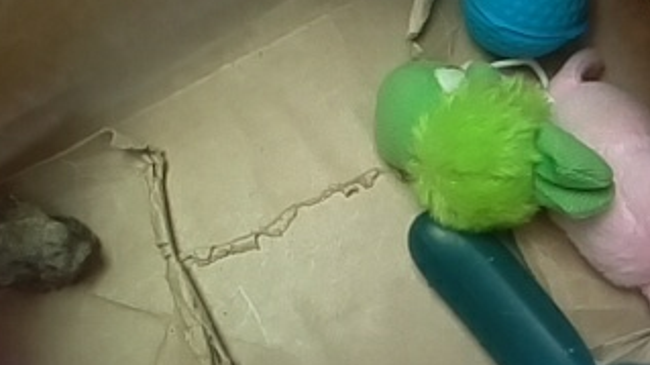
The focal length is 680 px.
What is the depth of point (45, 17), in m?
0.219
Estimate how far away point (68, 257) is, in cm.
21.4
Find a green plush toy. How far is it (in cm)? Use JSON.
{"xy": [479, 149], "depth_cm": 18.0}
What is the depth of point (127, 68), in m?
0.246
